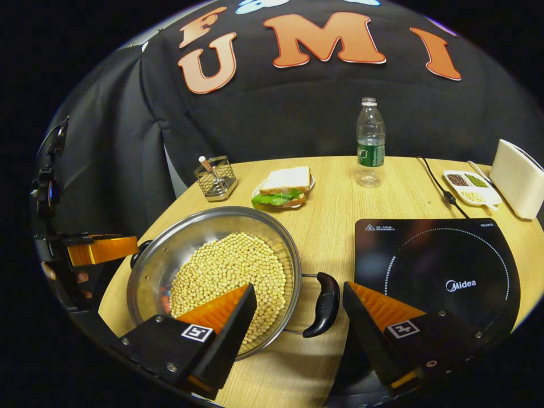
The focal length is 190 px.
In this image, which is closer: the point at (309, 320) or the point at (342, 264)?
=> the point at (309, 320)
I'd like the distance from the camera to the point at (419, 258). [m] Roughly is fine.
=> 0.15 meters
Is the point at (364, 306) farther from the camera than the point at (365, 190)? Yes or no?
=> no
